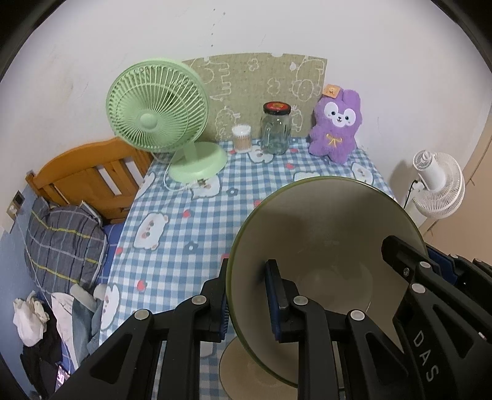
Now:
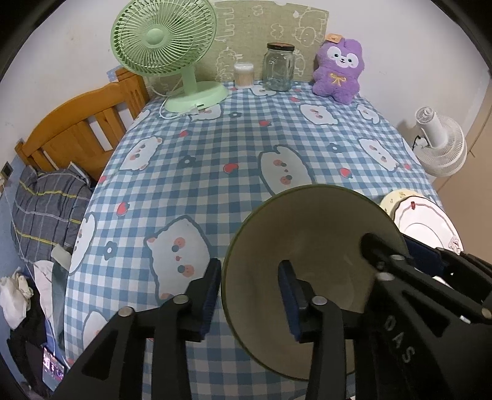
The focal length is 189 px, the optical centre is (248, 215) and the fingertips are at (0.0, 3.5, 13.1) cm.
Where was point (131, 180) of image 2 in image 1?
[145, 259]
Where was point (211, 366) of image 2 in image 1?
[211, 385]
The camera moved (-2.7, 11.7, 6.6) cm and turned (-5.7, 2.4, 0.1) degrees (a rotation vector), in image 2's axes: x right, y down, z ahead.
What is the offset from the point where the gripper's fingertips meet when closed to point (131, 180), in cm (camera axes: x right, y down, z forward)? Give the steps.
In image 1: (145, 259)
Lens distortion: too large to triangulate
Estimated depth ≈ 27.3 cm
Right of the camera ≈ -19.9 cm
Down from the camera ≈ -5.9 cm
From the fingertips = (right, down, depth) - fingertips = (-19.9, -5.9, 27.3) - (0.0, 3.5, 13.1) = (-19.9, -9.4, 14.2) cm
Between the fingers? no
